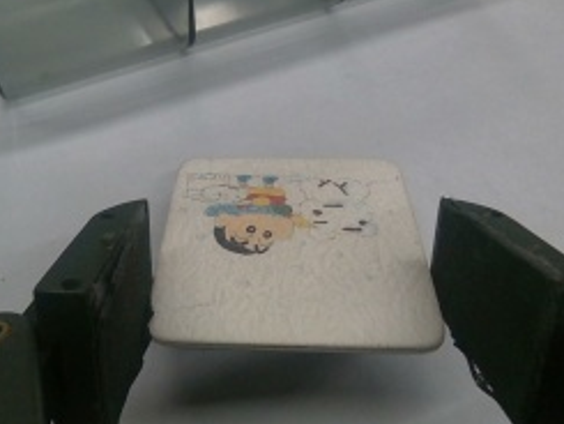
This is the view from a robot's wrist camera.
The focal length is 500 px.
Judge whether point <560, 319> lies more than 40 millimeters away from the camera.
yep
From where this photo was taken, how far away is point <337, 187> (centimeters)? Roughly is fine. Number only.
11
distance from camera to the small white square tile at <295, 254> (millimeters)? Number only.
96
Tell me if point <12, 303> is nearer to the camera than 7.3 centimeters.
nope
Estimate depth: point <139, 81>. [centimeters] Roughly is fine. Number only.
16
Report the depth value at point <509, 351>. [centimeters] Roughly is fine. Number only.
8
